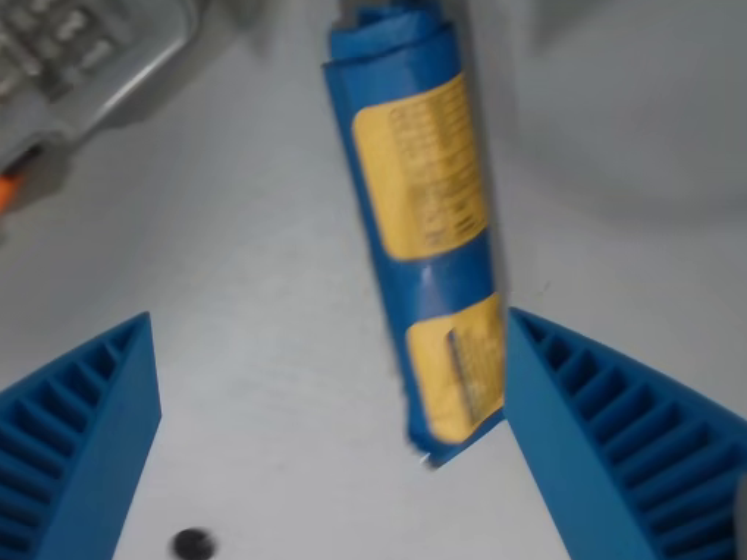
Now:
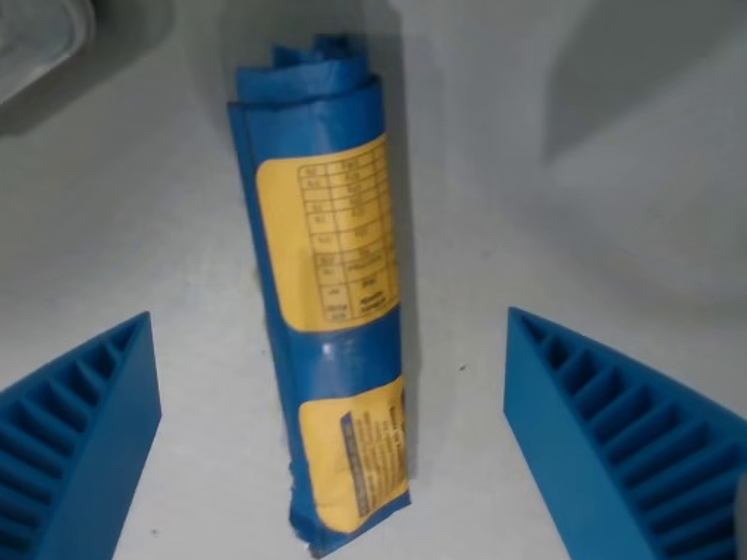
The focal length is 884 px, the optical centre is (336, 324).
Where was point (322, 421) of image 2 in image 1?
[428, 340]
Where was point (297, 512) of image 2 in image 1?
[412, 430]
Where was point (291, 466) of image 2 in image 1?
[403, 389]
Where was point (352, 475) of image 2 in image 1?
[460, 388]
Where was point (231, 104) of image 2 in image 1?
[325, 65]
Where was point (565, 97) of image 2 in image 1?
[617, 23]
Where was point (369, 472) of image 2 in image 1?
[475, 384]
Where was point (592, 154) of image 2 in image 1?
[646, 72]
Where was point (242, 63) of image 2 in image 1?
[328, 31]
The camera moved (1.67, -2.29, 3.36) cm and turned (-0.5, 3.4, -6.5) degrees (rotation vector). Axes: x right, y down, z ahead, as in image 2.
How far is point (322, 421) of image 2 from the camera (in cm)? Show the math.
In image 1: (428, 340)
Lens distortion: small
Without the rotation = (428, 340) rotated by (0.5, -3.4, 6.5) degrees = (373, 340)
Parallax in y = 340 - 421 = -81 px
Pixels from centre = 340 - 324 = 16 px
Depth = (focal length · move down - pixels from centre · move ahead) / parallax = (884 · (-2.29) - 16 · 3.36) / (-81) = (-2024.36 - 53.76) / (-81) = -2078.12 / (-81) = 25.7 cm
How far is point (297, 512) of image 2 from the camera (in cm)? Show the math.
In image 1: (412, 430)
Lens distortion: small
Without the rotation = (412, 430) rotated by (0.5, -3.4, 6.5) degrees = (347, 427)
Parallax in y = 427 - 512 = -85 px
Pixels from centre = 427 - 324 = 103 px
Depth = (focal length · move down - pixels from centre · move ahead) / parallax = (884 · (-2.29) - 103 · 3.36) / (-85) = (-2024.36 - 346.08) / (-85) = -2370.44 / (-85) = 27.9 cm
